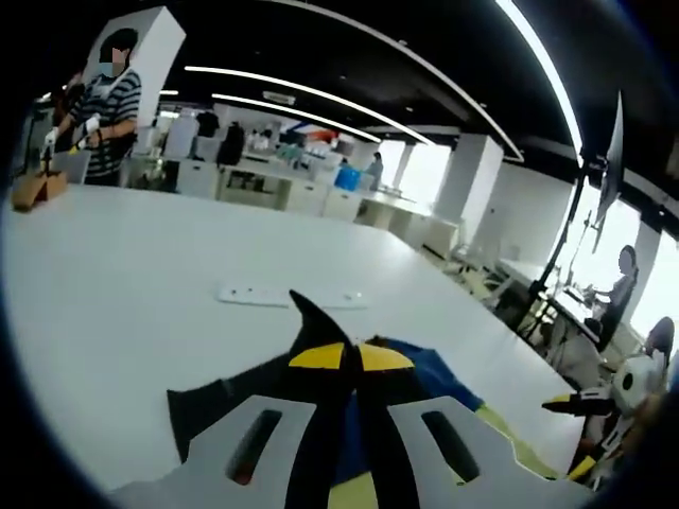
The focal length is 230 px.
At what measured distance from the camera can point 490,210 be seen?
3.910 m

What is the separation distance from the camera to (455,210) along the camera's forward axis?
12.171ft

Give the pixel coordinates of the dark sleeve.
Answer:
[308, 318]

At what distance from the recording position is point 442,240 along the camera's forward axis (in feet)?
10.235

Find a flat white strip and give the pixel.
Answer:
(286, 295)

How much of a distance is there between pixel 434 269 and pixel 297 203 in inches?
67.00

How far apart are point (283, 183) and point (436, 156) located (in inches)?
163.43

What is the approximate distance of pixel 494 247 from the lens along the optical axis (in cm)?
376.9

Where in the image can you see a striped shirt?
(106, 111)

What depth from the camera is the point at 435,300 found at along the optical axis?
0.576m

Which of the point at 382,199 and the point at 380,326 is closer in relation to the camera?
the point at 380,326

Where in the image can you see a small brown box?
[37, 189]

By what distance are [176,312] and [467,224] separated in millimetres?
4245

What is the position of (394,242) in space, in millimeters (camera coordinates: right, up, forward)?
(198, 37, 982)

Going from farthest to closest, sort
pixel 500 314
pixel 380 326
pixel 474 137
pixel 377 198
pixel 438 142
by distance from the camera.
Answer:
pixel 438 142 > pixel 474 137 > pixel 377 198 > pixel 500 314 > pixel 380 326

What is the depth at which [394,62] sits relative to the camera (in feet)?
7.353

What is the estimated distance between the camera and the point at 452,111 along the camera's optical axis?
10.202ft

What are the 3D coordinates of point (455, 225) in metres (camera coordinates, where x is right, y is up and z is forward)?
(1.567, 0.372, 3.046)

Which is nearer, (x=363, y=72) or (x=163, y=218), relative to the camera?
(x=163, y=218)

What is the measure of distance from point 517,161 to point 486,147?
0.989 metres

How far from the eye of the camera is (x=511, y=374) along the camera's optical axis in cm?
33.5
